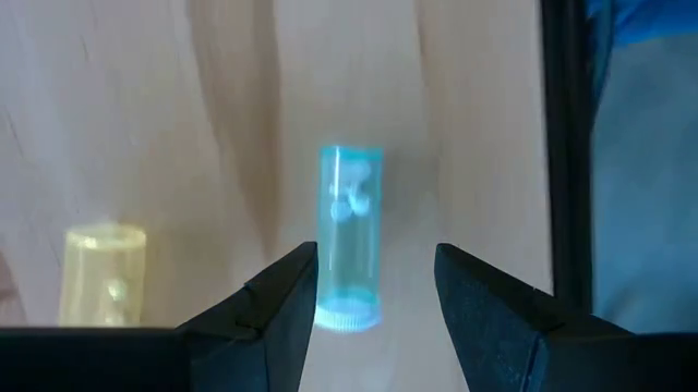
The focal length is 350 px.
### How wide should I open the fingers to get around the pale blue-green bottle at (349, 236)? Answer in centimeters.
Around 2.4 cm across.

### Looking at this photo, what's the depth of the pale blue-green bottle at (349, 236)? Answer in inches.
It's about 5.2 in away.

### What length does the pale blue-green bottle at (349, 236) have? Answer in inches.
I'd say 2.7 in.

